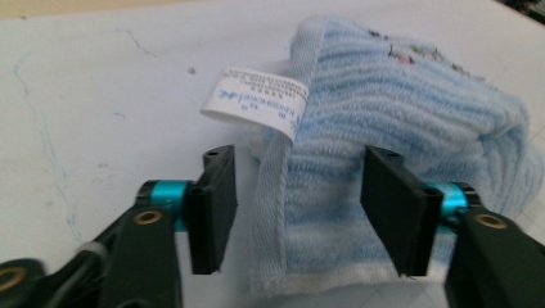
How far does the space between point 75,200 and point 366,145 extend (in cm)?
12.8

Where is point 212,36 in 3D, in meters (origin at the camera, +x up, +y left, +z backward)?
(0.096, 0.049, -0.226)

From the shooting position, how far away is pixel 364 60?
114mm

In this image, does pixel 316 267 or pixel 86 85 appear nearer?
pixel 316 267

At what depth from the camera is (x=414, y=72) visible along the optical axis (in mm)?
109

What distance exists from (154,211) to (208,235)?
16mm

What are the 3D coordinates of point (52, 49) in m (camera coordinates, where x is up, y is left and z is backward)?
(0.069, 0.145, -0.182)

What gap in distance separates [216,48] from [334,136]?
0.505 ft

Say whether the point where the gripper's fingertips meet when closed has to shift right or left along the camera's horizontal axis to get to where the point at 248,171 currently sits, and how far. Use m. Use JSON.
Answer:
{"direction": "left", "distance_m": 0.023}

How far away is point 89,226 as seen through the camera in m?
0.119

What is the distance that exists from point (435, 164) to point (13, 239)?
0.541 feet

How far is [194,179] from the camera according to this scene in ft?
0.470

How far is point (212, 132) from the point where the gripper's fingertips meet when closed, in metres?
0.071

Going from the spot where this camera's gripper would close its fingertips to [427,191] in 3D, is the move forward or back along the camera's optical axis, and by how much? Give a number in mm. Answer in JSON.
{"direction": "back", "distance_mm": 48}

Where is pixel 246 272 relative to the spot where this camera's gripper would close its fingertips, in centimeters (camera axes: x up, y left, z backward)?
(-4.4, 2.1, -0.7)

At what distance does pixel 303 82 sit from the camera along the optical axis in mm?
115

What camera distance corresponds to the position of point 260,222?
10.4 centimetres

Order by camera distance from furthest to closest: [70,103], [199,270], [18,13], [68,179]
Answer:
[18,13] > [70,103] > [68,179] > [199,270]

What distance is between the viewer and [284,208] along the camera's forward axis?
0.333 feet

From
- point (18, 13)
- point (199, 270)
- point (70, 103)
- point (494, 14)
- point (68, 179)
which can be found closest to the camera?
point (199, 270)

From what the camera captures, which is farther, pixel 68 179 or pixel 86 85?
pixel 86 85

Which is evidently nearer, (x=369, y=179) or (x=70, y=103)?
(x=369, y=179)

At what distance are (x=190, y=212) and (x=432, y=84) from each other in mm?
100

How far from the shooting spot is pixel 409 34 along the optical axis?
304 mm

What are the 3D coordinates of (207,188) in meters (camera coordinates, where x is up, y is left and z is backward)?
(-0.009, 0.017, -0.075)

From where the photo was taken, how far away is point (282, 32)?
0.252 meters

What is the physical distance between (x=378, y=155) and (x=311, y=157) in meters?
0.025
